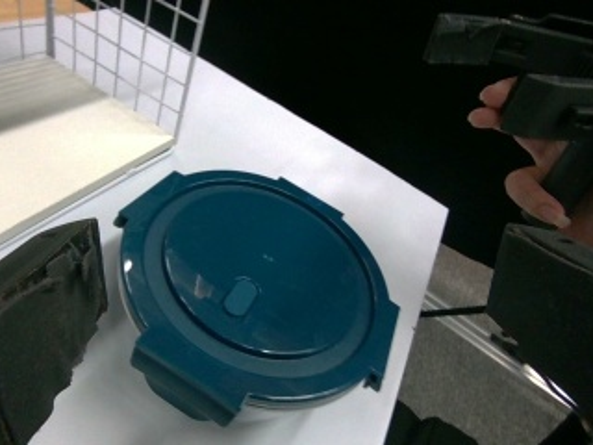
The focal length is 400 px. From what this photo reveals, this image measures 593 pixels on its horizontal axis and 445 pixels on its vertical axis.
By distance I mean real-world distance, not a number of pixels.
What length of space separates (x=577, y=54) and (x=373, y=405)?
0.756ft

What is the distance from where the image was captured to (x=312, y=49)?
38.97 inches

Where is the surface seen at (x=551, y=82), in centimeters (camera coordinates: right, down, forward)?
(9.8, -5.4, 16.4)

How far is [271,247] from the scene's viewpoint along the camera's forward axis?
8.63 inches

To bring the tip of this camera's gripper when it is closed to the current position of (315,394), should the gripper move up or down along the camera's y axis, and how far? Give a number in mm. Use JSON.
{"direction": "down", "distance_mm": 64}

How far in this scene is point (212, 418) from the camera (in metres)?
0.154

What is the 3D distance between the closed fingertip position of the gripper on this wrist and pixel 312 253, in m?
0.116

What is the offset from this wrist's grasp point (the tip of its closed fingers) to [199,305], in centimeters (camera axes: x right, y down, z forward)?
(-4.2, 2.9, 6.1)

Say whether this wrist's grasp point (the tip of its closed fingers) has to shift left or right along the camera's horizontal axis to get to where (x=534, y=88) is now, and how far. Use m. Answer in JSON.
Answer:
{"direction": "right", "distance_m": 0.094}

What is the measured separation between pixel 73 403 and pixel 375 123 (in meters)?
0.984

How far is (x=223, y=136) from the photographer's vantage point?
0.404 metres

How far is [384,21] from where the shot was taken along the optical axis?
913 millimetres

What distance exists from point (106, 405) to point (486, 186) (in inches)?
43.49

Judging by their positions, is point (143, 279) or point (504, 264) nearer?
point (504, 264)

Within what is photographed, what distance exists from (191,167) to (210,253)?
0.172 m

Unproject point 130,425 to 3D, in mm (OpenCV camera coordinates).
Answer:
(-83, 101, 193)

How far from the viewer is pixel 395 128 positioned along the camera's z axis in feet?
3.457

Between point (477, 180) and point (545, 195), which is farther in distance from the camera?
point (477, 180)

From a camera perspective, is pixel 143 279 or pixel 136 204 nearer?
pixel 143 279

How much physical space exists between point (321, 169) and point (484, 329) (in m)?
1.103

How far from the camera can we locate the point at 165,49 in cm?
48.7

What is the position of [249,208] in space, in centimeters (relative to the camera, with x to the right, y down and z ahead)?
(-2.8, -0.8, 23.5)

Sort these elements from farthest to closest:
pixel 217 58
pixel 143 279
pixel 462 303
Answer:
pixel 462 303 → pixel 217 58 → pixel 143 279

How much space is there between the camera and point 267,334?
17.9cm

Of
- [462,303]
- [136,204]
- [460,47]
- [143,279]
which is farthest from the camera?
[462,303]

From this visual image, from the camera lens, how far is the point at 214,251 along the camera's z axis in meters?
0.200

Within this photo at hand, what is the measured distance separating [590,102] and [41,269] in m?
0.200
